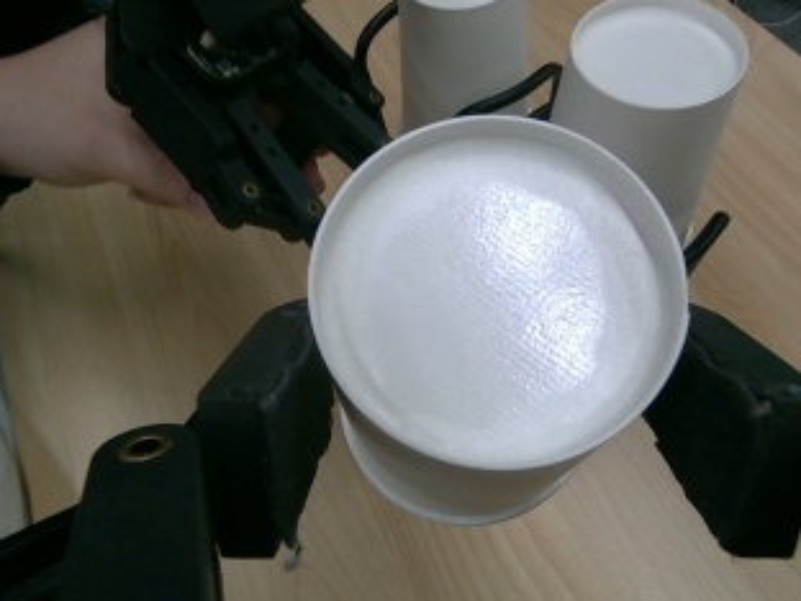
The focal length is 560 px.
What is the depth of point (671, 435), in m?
0.089
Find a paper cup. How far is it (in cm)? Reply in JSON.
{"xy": [499, 283], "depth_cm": 8.6}
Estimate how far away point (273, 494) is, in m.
0.070
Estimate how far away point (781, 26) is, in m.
1.349
